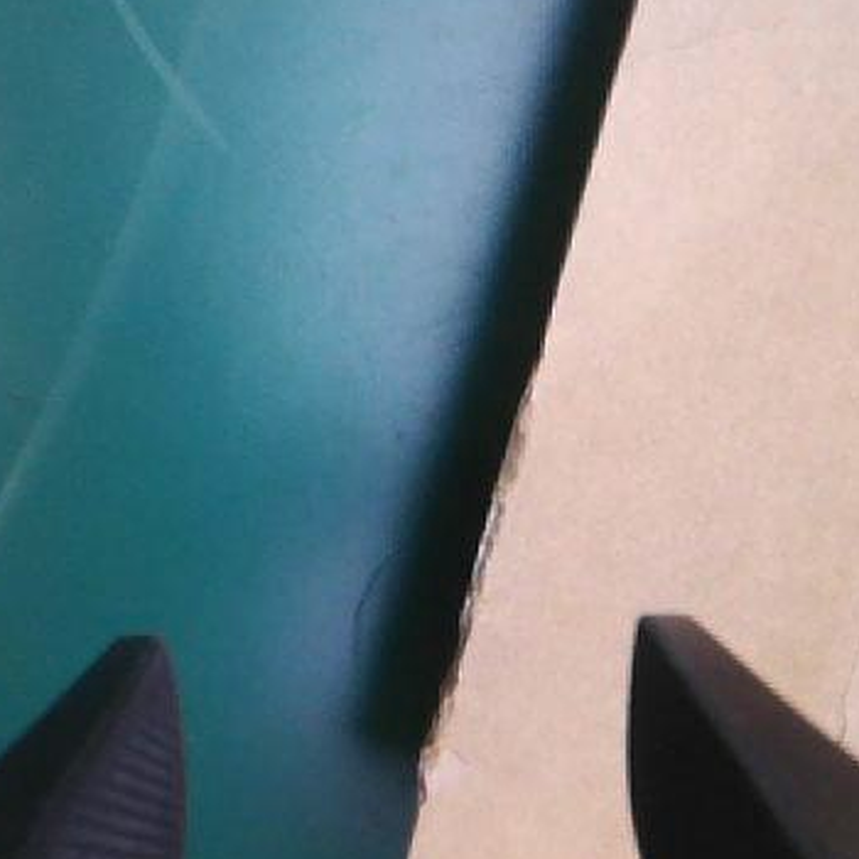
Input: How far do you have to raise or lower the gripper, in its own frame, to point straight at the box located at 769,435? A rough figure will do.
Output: 1 inch down
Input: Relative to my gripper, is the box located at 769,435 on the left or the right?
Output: right
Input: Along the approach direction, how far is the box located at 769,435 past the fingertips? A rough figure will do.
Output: 5 inches
